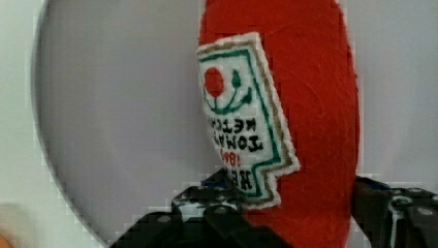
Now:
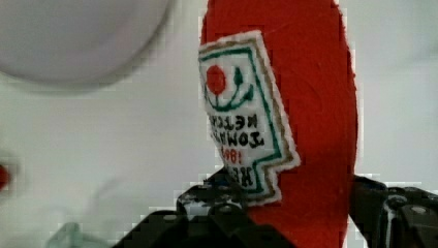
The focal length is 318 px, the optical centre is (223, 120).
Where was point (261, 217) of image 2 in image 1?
moved
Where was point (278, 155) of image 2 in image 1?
moved
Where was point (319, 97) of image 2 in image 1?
moved
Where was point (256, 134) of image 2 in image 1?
moved
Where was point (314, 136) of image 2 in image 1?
moved
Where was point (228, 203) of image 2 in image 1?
on the gripper
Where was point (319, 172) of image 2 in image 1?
moved
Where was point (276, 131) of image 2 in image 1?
moved
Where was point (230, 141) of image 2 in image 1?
moved
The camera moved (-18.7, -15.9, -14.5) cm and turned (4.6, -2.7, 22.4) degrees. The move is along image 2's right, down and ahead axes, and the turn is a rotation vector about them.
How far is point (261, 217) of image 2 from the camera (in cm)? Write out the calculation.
Match in image 1: it moved, so can't triangulate
Depth: about 12.8 cm
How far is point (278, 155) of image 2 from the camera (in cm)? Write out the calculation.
Match in image 1: it moved, so can't triangulate
Depth: about 12.0 cm
